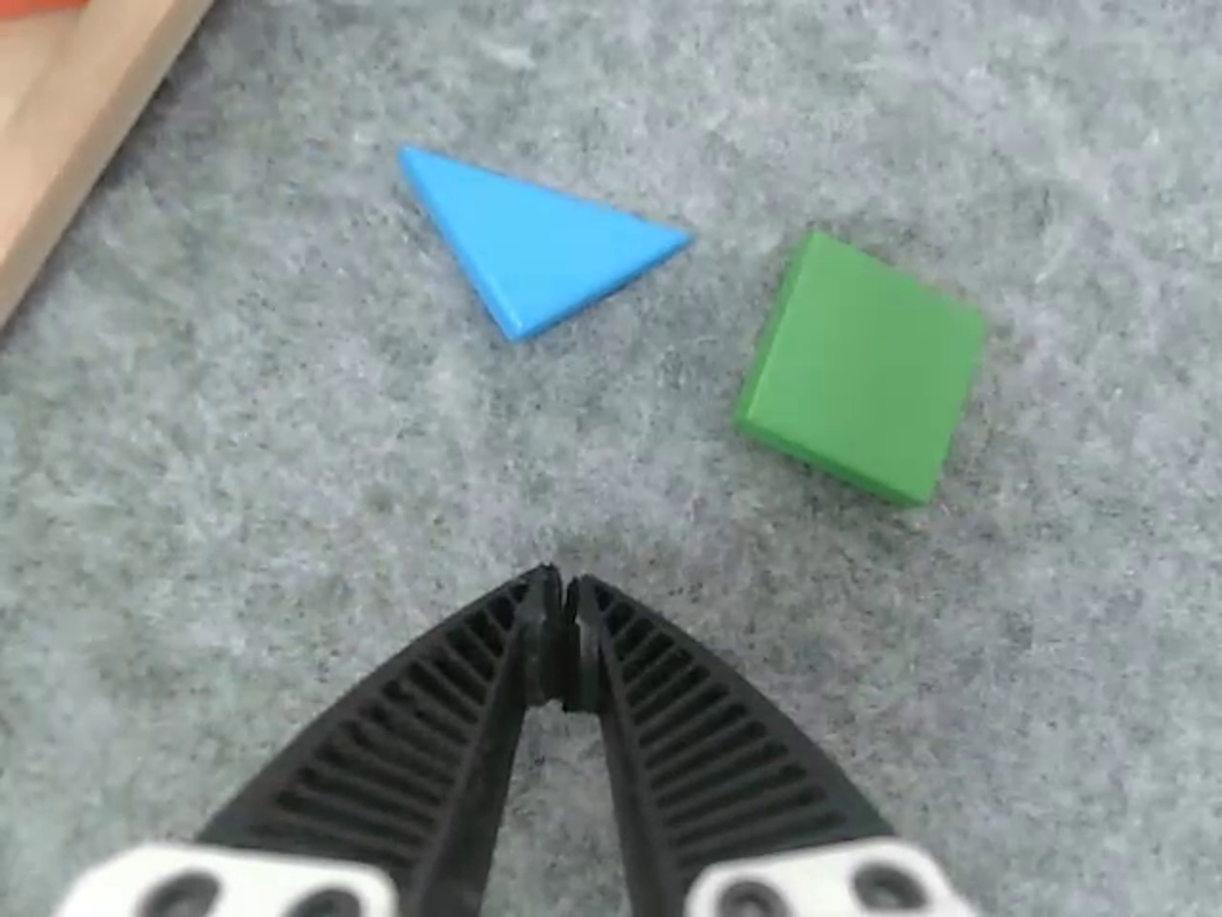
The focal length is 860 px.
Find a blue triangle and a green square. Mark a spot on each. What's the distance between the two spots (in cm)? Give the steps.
Blue triangle: at (537, 251), depth ≈ 13.6 cm
Green square: at (863, 365), depth ≈ 14.3 cm
Difference in the image plane ≈ 5.6 cm
Depth difference = 14.3 - 13.6 = 0.7 cm
Total distance = √(difference in the image plane² + depth difference²) = √(5.6² + 0.7²) = 5.6 cm
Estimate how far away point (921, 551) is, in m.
0.152
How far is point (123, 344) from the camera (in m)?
0.130
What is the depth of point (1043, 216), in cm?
16.4
